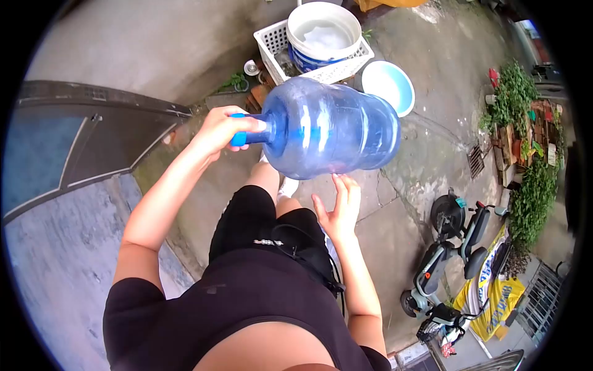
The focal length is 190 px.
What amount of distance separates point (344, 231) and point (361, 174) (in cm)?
112.3

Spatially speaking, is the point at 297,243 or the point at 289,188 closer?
the point at 297,243

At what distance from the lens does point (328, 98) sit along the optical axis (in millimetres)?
276

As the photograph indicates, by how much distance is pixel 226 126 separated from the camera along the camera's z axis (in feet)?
0.815

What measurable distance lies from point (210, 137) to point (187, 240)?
1656 millimetres

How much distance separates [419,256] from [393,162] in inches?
45.49

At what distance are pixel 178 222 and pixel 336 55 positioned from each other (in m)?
1.711

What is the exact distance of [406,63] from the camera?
1.170 metres

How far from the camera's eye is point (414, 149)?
1366 millimetres

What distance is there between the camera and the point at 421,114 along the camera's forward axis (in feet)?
4.324

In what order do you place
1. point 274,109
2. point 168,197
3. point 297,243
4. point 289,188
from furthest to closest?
1. point 289,188
2. point 297,243
3. point 274,109
4. point 168,197

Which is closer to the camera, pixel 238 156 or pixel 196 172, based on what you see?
pixel 196 172

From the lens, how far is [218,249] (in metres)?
0.410

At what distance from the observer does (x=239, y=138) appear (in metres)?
0.283

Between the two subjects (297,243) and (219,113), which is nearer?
(219,113)

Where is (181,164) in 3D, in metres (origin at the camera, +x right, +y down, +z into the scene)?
(-0.165, -0.037, 0.244)

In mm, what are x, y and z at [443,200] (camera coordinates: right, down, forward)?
(1526, 114, 1468)

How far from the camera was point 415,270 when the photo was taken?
1711 millimetres

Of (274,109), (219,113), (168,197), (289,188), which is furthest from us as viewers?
(289,188)

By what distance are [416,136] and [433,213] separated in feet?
2.566

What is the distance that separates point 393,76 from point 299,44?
712 mm

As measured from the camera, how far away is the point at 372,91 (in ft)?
3.145

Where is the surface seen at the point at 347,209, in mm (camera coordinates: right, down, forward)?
(109, 40, 364)
